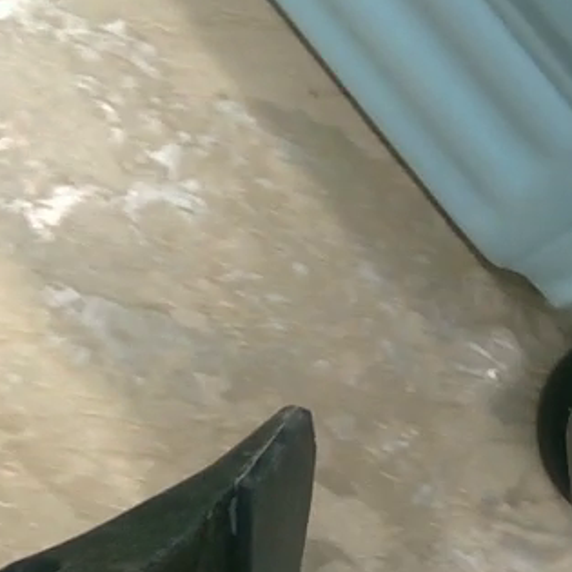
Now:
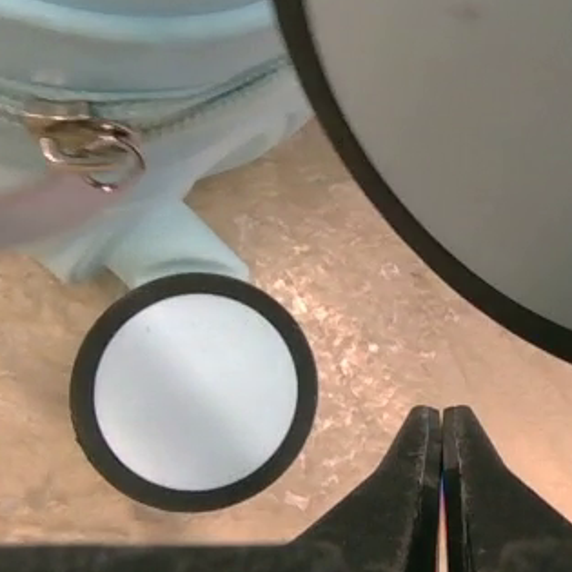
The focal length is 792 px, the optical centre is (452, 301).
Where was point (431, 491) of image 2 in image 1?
on the gripper
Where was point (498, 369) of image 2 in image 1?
out of view
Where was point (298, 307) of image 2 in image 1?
out of view
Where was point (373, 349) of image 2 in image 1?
out of view
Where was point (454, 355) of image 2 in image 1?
out of view
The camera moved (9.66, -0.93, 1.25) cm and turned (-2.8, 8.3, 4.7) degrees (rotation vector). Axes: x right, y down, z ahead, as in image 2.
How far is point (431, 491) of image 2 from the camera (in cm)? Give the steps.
Same point in image 1: it moves with the camera, so can't triangulate
Depth by eye ≈ 10.0 cm
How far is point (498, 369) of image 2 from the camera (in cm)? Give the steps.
Same point in image 1: out of view, so can't triangulate
Depth by eye ≈ 27.0 cm
